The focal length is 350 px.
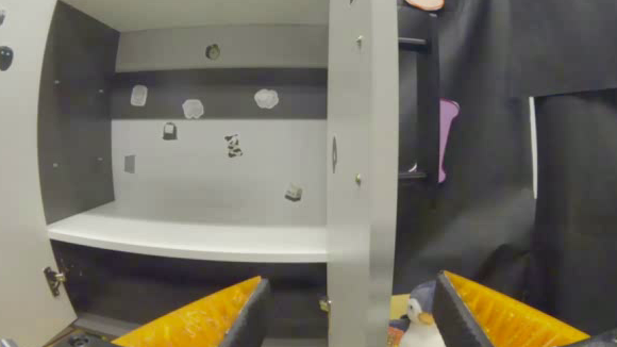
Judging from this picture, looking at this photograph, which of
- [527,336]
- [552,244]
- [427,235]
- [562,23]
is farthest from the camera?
[427,235]

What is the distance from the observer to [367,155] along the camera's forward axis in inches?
7.71

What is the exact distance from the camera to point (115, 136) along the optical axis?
2.223 ft

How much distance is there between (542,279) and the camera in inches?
34.03

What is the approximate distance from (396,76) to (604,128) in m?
0.781

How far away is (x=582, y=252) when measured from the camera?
2.240 feet

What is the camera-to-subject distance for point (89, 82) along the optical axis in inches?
22.00

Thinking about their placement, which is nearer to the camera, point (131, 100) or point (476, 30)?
point (131, 100)

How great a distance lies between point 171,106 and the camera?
672 mm

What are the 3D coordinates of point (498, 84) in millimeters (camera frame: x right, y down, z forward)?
(614, -321, 942)

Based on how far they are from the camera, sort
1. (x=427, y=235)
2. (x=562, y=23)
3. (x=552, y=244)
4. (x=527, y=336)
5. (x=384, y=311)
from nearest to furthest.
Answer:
(x=527, y=336), (x=384, y=311), (x=562, y=23), (x=552, y=244), (x=427, y=235)

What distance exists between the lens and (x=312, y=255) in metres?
0.534

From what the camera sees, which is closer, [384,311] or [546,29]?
[384,311]

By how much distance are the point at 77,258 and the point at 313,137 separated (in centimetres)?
57.3

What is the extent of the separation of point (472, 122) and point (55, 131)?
3.612 feet

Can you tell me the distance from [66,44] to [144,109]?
25.1 cm

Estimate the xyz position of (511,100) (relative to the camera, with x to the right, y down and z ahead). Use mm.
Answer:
(661, -263, 944)

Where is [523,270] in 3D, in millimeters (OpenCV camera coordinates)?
(795, 439, 1047)

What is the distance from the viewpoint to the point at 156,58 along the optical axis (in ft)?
2.127

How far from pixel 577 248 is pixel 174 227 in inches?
39.35

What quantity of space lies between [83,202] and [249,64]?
46.9 cm

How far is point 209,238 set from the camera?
566 mm

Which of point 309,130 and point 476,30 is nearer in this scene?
point 309,130
